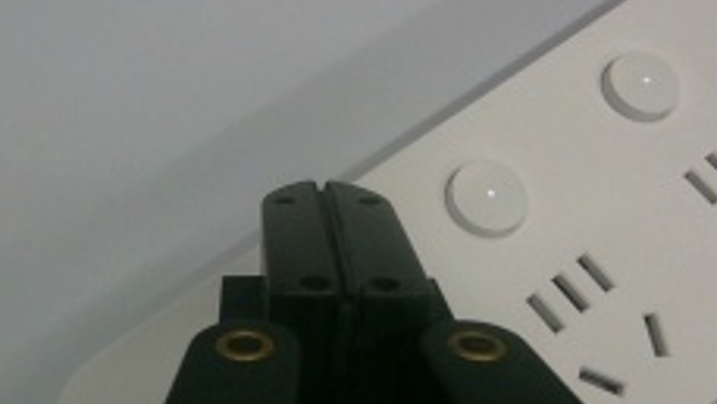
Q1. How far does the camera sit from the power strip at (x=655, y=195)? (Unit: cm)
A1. approx. 12.6 cm

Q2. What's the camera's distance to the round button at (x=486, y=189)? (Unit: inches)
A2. approx. 4.8 in

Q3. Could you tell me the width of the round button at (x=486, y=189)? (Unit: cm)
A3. approx. 1.4 cm

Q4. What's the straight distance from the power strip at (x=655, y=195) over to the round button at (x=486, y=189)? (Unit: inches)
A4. approx. 1.3 in

